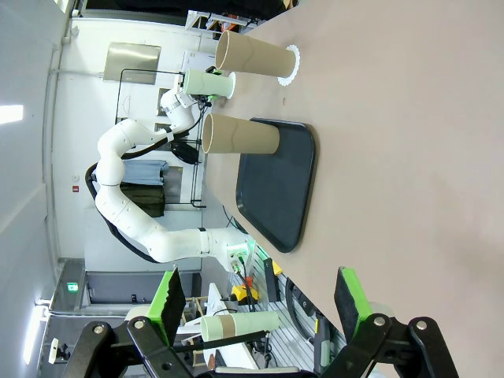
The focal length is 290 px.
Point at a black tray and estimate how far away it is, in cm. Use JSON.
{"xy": [273, 184], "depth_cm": 64.5}
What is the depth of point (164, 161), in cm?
424.3
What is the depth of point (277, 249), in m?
0.59
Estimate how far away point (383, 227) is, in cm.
35.9
